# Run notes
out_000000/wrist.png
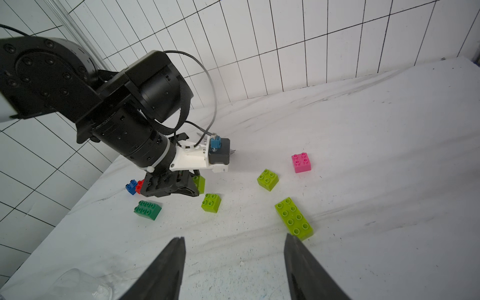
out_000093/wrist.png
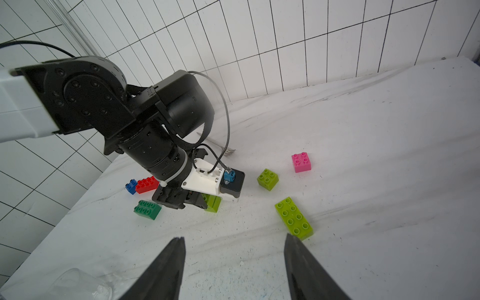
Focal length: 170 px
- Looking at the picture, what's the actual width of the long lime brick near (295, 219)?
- Around 3.3 cm, I'd say.
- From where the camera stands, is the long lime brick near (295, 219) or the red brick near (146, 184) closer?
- It's the long lime brick.
